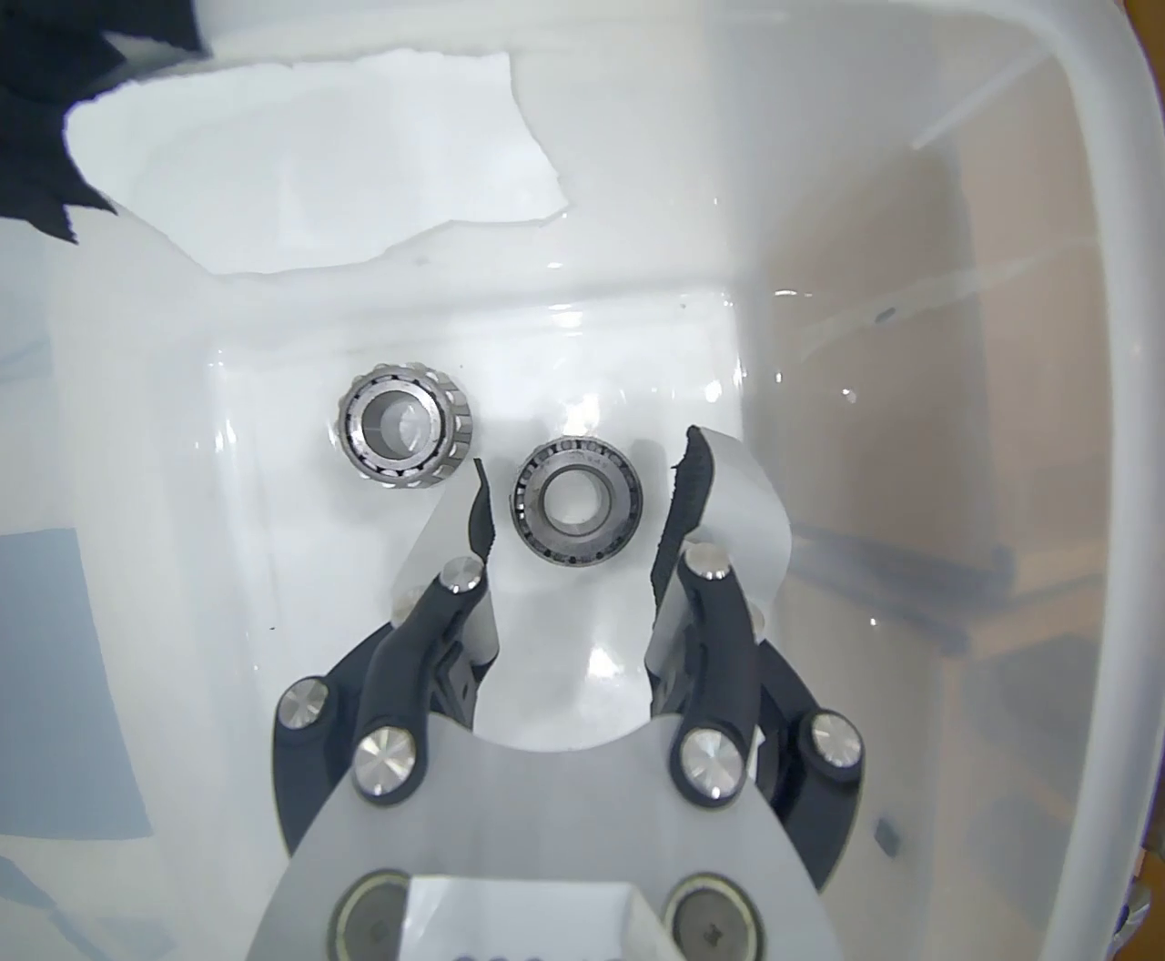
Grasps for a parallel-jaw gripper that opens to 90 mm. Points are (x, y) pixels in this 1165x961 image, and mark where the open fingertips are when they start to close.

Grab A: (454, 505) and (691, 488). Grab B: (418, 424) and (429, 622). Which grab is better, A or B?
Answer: A

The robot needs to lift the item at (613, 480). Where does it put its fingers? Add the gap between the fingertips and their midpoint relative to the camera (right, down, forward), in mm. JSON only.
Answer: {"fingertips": [[485, 537], [662, 458]], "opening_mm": 60, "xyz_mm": [1, 11, 137]}

